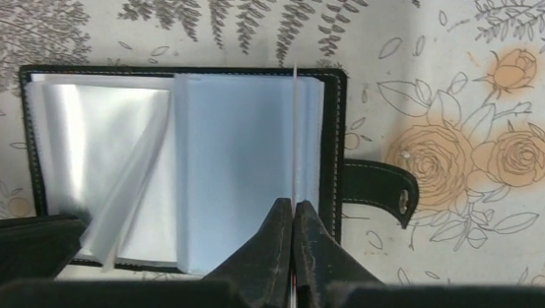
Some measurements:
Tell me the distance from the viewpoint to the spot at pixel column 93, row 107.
The distance between the lens and the spot at pixel column 93, row 107 is 0.211 m.

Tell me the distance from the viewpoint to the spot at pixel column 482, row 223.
The distance between the lens and the spot at pixel column 482, row 223 is 0.195 m.

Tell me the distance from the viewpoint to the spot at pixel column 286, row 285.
The distance between the lens and the spot at pixel column 286, row 285 is 0.078 m.

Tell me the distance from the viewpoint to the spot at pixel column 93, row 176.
The distance between the lens and the spot at pixel column 93, row 176 is 0.219 m.

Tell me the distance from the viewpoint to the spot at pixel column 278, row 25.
The distance between the lens and the spot at pixel column 278, row 25 is 0.199 m.

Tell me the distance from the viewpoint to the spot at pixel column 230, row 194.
The distance between the lens and the spot at pixel column 230, row 194 is 0.202 m.

